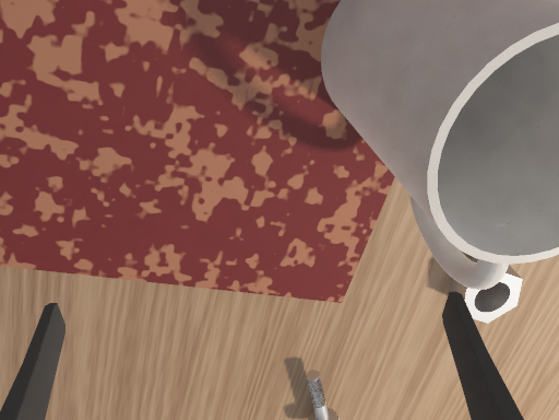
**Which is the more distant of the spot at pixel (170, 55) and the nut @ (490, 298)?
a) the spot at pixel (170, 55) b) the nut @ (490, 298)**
b) the nut @ (490, 298)

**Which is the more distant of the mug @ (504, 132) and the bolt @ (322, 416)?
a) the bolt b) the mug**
a) the bolt

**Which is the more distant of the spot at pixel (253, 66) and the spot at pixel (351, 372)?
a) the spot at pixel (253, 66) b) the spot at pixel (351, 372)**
b) the spot at pixel (351, 372)

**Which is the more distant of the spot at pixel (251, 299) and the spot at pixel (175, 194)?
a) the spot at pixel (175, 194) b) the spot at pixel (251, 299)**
b) the spot at pixel (251, 299)

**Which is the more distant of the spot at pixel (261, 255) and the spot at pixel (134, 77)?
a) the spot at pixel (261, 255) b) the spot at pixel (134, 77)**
a) the spot at pixel (261, 255)

